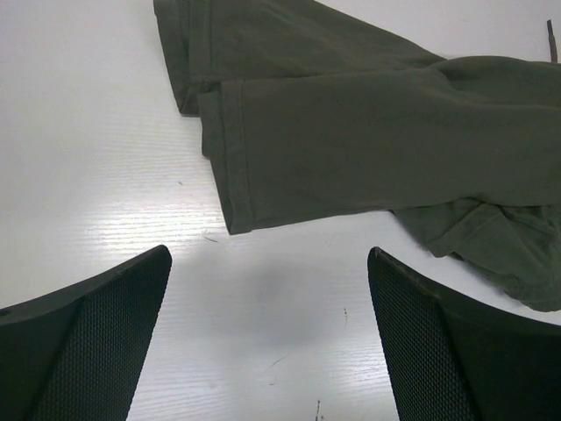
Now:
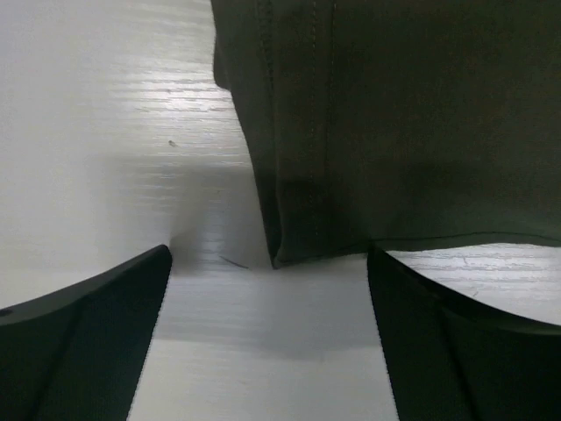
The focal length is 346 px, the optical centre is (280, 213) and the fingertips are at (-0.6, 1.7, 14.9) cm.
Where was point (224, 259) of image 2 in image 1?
[205, 238]
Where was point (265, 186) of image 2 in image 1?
[223, 194]
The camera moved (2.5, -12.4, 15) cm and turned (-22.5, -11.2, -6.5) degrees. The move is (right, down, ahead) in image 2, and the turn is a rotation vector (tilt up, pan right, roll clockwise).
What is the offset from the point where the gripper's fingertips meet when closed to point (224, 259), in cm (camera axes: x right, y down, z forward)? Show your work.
Same point in image 1: (205, 238)
Lens distortion: small
With the camera's turn undone = (205, 238) rotated by (22.5, 11.2, 6.5) degrees = (278, 94)
Shift in y = 94 - 259 = -165 px
Pixels from centre = 94 - 213 = -119 px
Depth = (focal length × move down - pixels from centre × move ahead) / shift = (346 × (-12.4) - (-119) × 15) / (-165) = (-4290.4 - (-1785)) / (-165) = -2505.4 / (-165) = 15.2 cm
Right of the camera = (x - centre x) × depth / focal length = (224 - 280) × 15.2 / 346 = -2.5 cm
Down from the camera = (y - centre y) × depth / focal length = (259 - 213) × 15.2 / 346 = 2.0 cm
From the fingertips = (right, down, depth) - fingertips = (-2.5, 2.0, 15.2) - (-0.6, 1.7, 14.9) = (-1.9, 0.3, 0.3) cm
Between the fingers? yes
